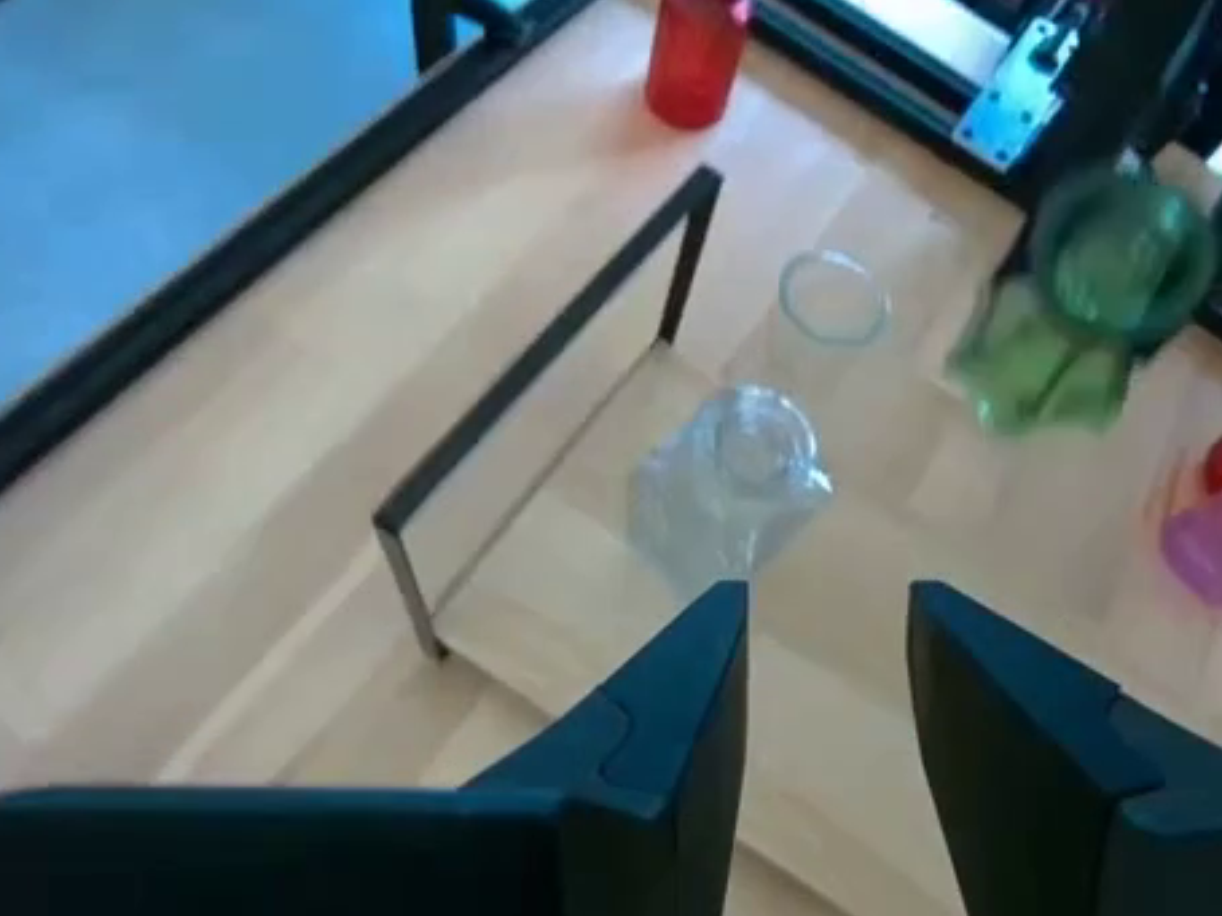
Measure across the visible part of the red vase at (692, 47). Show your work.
Physical size ≈ 5.7 cm
Endpoints: (655, 41), (739, 56)
Size in pixels = √((739 - 655)² + (56 - 41)²) = 85 px
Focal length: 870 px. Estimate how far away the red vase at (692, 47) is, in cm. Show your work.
Distance from the camera = focal length × physical size / size in pixels = 870 × 5.7 / 85 = 58.3 cm
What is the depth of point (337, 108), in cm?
158.4
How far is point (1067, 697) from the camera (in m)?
0.073
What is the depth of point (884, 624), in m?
0.445
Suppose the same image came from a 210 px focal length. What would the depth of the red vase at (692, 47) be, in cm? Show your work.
Distance from the camera = focal length × physical size / size in pixels = 210 × 5.7 / 85 = 14.1 cm
